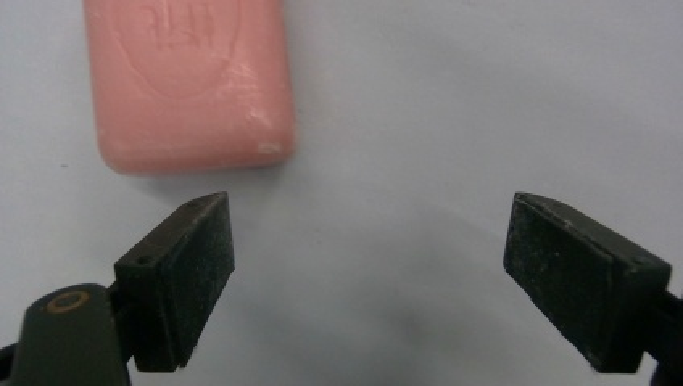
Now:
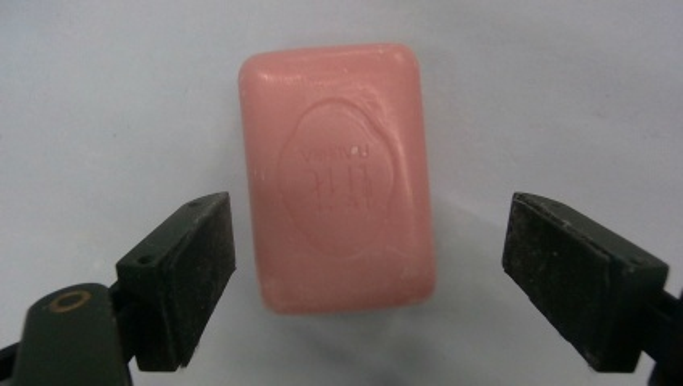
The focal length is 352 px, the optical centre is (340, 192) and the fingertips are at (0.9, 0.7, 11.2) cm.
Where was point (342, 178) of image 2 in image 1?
[183, 16]
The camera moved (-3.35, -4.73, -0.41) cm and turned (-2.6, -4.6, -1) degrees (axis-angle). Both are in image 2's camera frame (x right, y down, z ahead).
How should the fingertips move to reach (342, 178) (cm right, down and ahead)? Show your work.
Same point in image 1: (183, 16)
Lens distortion: small
With the camera's turn undone = (183, 16) rotated by (2.6, 4.6, 1) degrees = (216, -1)
Disparity in y = -1 - 178 = -179 px
Pixels from centre = -1 - 192 = -193 px
Depth = (focal length * move down - pixels from centre * move ahead) / disparity = (352 * (-4.73) - (-193) * (-0.41)) / (-179) = (-1664.96 - 79.13) / (-179) = -1744.09 / (-179) = 9.7 cm
Right of the camera = (x - centre x) * depth / focal length = (342 - 340) * 9.7 / 352 = 0.1 cm
Down from the camera = (y - centre y) * depth / focal length = (178 - 192) * 9.7 / 352 = -0.4 cm
From the fingertips = (right, down, depth) - fingertips = (0.1, -0.4, 9.7) - (0.9, 0.7, 11.2) = (-0.8, -1.1, -1.5) cm
Would closing now pinch that exact spot? maybe
